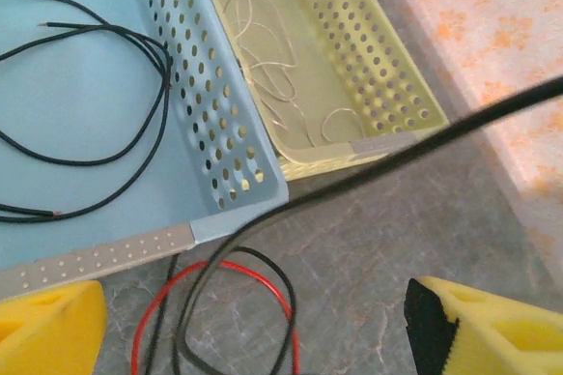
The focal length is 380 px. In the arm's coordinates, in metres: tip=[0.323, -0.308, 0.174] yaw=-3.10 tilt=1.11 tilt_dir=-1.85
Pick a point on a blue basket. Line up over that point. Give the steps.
Blue basket: at (235, 166)
Spot straight below the gripper: (106, 351)
Offset right in the picture ≈ 0.048 m
Offset up in the picture ≈ 0.105 m
Picture right, in the arm's axes = (cos(yaw), sin(yaw)) = (cos(-3.10), sin(-3.10)) = (-0.999, -0.042)
Picture up, in the arm's axes = (-sin(yaw), cos(yaw)) = (0.042, -0.999)
Move = offset right · picture right + offset up · picture up = 0.048 · (-0.999, -0.042) + 0.105 · (0.042, -0.999) = (-0.044, -0.107) m
Target = tip + move = (0.323, -0.308) + (-0.044, -0.107) = (0.279, -0.415) m
Length of the move = √((-0.044)² + (-0.107)²) = 0.116 m
Already lined up (within 0.02 m)? 0.116 ≥ 0.02, so no
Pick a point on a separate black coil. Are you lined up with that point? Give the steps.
Separate black coil: at (167, 79)
Spot straight below the gripper: (106, 351)
Offset right in the picture ≈ 0.003 m
Offset up in the picture ≈ 0.180 m
Picture right, in the arm's axes = (cos(yaw), sin(yaw)) = (cos(-3.10), sin(-3.10)) = (-0.999, -0.042)
Picture up, in the arm's axes = (-sin(yaw), cos(yaw)) = (0.042, -0.999)
Move = offset right · picture right + offset up · picture up = 0.003 · (-0.999, -0.042) + 0.180 · (0.042, -0.999) = (0.005, -0.180) m
Target = tip + move = (0.323, -0.308) + (0.005, -0.180) = (0.328, -0.488) m
Length of the move = √(0.005² + (-0.180)²) = 0.180 m
Lined up (within 0.02 m)? 0.180 ≥ 0.02, so no
